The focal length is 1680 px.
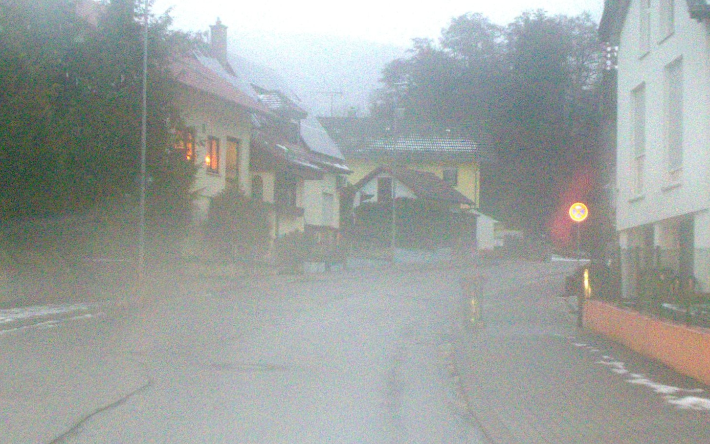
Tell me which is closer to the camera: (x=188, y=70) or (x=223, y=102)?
(x=188, y=70)

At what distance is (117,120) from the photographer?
43.4m

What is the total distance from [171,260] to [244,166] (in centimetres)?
1852

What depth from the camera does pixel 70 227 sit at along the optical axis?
3499 centimetres

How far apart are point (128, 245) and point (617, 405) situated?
30533 mm

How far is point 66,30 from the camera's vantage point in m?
43.4

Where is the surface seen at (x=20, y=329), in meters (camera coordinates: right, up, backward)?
(-4.94, -1.57, -24.62)

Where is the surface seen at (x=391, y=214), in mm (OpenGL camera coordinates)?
(1620, 318, -74540)

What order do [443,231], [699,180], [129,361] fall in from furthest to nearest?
[443,231] → [699,180] → [129,361]

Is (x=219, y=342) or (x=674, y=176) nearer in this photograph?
(x=219, y=342)

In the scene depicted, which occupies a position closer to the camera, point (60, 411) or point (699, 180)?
point (60, 411)

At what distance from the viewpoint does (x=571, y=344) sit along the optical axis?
22686 mm

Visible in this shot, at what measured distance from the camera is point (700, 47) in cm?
2958

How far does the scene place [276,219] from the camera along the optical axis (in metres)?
57.7

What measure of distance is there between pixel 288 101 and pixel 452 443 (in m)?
57.3

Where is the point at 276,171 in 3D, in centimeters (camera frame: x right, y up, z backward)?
(-294, 187, -6293)

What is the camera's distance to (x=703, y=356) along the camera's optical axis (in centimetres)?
1671

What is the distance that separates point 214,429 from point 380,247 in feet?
204

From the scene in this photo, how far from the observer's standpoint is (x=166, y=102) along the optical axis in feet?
152

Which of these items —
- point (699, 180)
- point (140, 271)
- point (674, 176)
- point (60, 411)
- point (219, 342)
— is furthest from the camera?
point (140, 271)

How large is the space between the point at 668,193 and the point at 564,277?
24.4 m

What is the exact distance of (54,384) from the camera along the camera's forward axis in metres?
16.0

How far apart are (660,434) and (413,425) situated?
1866 mm
